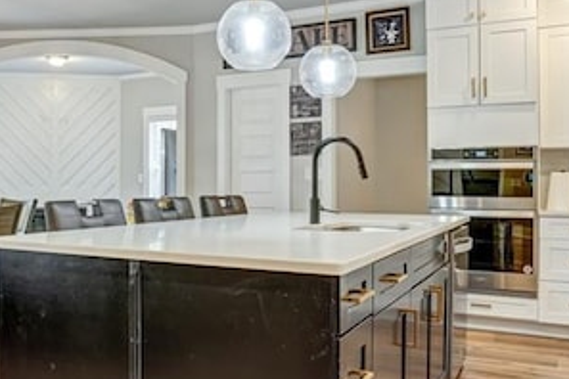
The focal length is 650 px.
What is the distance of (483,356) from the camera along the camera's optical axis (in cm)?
406

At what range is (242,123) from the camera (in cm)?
603

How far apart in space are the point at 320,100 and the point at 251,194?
1.06 metres

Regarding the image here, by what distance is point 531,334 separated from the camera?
15.3 feet

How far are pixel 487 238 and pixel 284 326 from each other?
3.31m

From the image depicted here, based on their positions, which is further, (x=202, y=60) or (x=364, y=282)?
(x=202, y=60)

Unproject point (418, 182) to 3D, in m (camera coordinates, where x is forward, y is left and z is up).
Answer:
(5.86, -1.12, 0.06)

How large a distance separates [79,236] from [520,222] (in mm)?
3302

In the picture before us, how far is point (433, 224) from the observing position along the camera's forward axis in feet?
9.56

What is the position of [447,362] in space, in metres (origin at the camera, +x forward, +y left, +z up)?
(3.06, -0.71, -0.78)

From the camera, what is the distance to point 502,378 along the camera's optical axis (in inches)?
143

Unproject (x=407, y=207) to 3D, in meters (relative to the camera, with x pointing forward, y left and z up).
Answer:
(5.89, -1.03, -0.16)

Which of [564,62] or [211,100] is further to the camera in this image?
[211,100]

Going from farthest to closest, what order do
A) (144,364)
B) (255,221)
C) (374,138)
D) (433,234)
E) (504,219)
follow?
1. (374,138)
2. (504,219)
3. (255,221)
4. (433,234)
5. (144,364)

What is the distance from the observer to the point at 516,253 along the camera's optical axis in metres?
4.56

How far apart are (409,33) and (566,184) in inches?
64.0

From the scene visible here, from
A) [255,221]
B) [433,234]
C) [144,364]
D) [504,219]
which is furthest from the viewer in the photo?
[504,219]

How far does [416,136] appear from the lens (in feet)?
19.3

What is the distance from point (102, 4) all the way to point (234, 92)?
1.44 m

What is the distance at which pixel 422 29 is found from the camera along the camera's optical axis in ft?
17.5

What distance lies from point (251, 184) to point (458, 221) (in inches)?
117

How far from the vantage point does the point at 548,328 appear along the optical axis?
4.62m

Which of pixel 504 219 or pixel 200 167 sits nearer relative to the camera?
pixel 504 219
